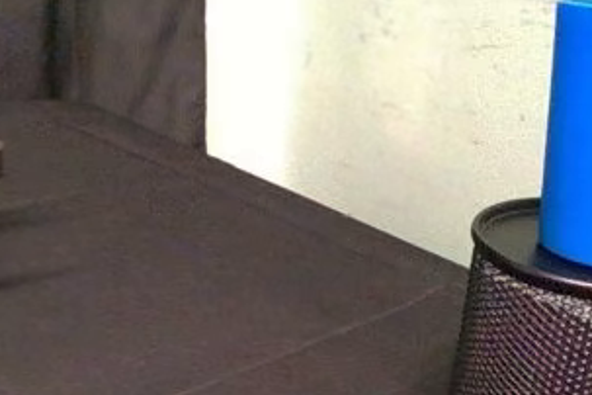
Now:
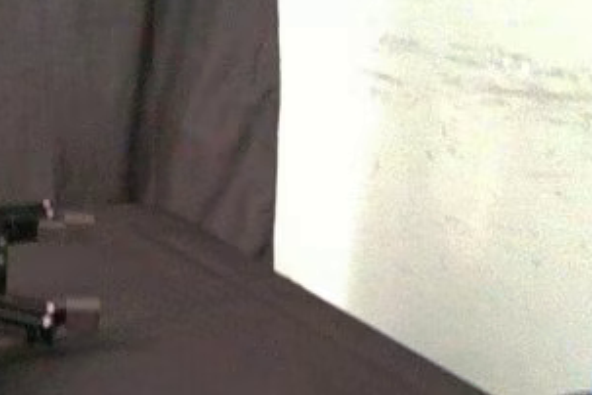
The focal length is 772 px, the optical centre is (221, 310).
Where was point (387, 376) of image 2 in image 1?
[324, 239]
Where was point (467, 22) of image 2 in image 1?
out of view
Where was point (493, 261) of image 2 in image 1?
[430, 143]
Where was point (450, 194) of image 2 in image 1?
[385, 77]
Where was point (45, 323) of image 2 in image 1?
out of view
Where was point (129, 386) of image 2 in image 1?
[49, 257]
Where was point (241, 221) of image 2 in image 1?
[170, 116]
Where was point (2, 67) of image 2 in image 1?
out of view
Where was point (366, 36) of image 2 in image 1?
out of view
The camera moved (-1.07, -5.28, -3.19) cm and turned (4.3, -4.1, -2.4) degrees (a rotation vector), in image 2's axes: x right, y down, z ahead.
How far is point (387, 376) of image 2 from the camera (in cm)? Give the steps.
Match in image 1: (324, 239)
Lens distortion: small
Corrected for the turn = (324, 239) rotated by (-4.3, 4.1, 2.4) degrees = (382, 302)
Shift in y = 302 - 376 = -74 px
Pixels from centre = 302 - 310 = -8 px
Depth = (focal length · move down - pixels from centre · move ahead) / shift = (772 · (-5.28) - (-8) · (-3.19)) / (-74) = (-4076.16 - 25.52) / (-74) = -4101.68 / (-74) = 55.4 cm
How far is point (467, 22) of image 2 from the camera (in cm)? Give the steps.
Match in image 1: out of view, so can't triangulate
Depth ≈ 84.1 cm
